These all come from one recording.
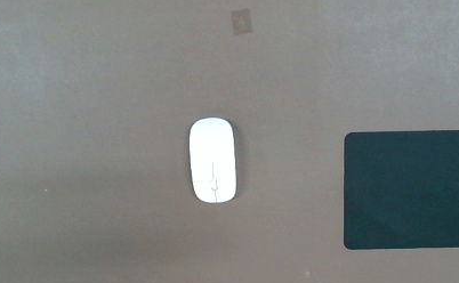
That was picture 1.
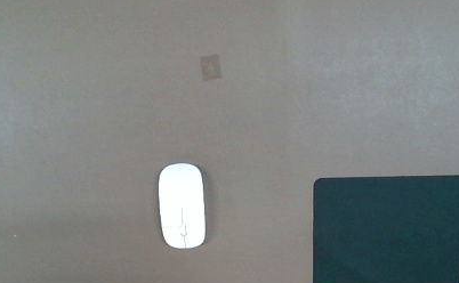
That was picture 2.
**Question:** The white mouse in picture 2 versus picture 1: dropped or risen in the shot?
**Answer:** dropped

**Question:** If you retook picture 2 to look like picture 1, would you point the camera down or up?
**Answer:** down

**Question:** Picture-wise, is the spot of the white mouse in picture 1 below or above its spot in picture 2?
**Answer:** above

